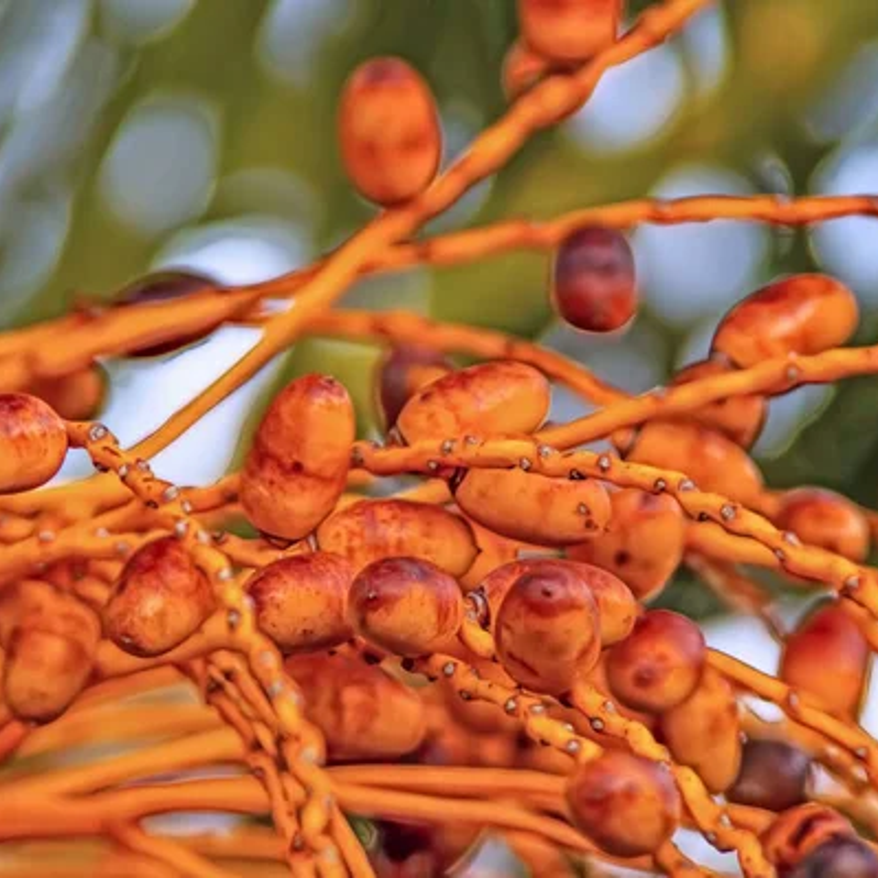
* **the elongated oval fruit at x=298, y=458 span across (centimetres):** 1.3
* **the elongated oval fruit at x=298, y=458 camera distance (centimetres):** 38.9
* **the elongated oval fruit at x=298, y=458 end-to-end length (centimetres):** 2.2
